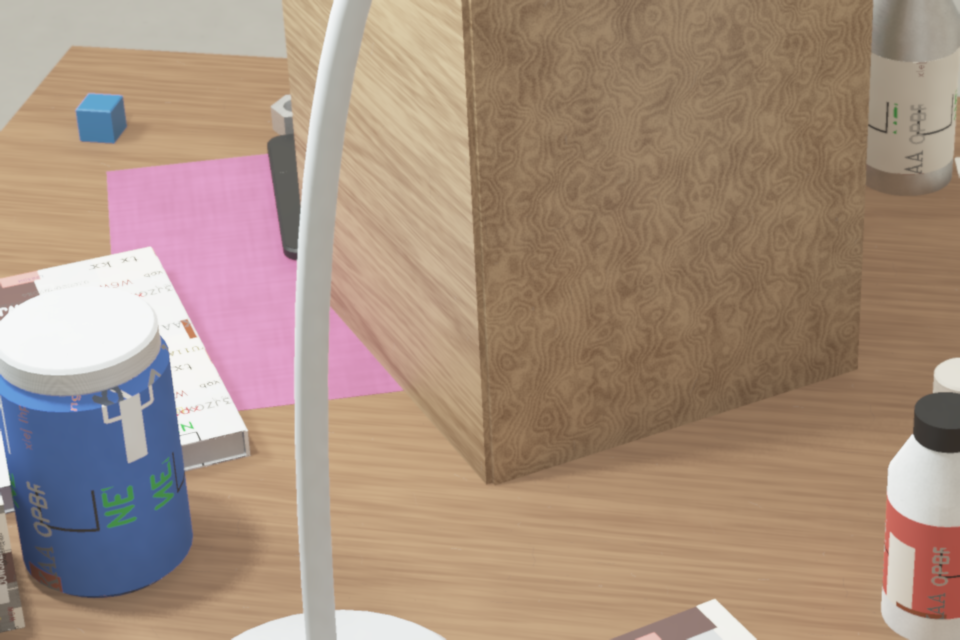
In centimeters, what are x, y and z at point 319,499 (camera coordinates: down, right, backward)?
(7.5, -6.7, -103.2)

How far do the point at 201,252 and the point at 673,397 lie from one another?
0.339 m

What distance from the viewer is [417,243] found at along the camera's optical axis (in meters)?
1.260

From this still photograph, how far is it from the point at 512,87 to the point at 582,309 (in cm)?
13.6

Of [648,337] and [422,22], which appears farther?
[648,337]

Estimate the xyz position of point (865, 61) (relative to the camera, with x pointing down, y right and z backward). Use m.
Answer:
(-0.130, 0.194, -1.243)

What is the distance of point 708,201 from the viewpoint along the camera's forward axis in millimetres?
1239

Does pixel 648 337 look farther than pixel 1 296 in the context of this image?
No

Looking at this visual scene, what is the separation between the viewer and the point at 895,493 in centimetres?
111.3

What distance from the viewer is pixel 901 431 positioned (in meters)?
1.288

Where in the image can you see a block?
(101, 118)

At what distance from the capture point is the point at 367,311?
4.469 feet

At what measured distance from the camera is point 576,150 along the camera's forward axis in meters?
1.187

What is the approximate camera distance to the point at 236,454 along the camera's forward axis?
1294mm

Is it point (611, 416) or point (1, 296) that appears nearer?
point (611, 416)

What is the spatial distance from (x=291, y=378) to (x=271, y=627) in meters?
0.241

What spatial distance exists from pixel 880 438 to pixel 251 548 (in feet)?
1.084

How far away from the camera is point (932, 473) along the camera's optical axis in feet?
3.605
